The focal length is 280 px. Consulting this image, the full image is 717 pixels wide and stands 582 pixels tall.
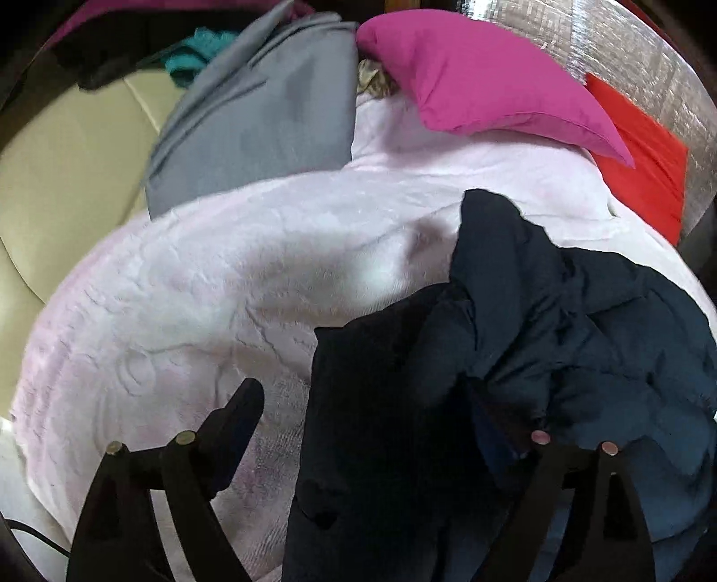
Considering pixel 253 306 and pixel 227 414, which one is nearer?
pixel 227 414

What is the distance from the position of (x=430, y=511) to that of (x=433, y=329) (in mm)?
75

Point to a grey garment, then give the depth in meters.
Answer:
[260, 111], 0.250 meters

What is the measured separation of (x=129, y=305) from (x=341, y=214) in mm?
226

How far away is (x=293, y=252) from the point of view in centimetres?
22.5

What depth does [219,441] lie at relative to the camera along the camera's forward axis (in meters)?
0.068

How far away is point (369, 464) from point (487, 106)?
283mm

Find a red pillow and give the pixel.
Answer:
[645, 165]

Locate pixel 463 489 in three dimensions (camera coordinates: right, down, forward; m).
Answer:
(0.039, 0.068, 0.081)

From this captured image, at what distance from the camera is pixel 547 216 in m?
0.280

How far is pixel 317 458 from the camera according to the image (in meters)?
0.095

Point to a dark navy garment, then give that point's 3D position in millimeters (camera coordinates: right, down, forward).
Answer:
(560, 322), at (110, 8, 120)

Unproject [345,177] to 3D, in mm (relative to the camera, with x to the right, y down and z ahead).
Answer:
(-16, -154, 299)

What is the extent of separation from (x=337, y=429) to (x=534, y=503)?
3.00 inches

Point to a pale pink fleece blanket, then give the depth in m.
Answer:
[201, 304], 0.195 m

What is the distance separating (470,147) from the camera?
296 millimetres

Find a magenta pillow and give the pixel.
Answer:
(483,75)

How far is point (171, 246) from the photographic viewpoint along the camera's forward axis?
0.744 feet

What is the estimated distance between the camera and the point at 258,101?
0.248 m

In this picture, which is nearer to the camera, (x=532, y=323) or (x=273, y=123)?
(x=532, y=323)

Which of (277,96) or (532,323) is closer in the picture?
(532,323)

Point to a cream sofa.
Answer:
(66,179)

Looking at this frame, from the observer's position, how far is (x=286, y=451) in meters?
0.141
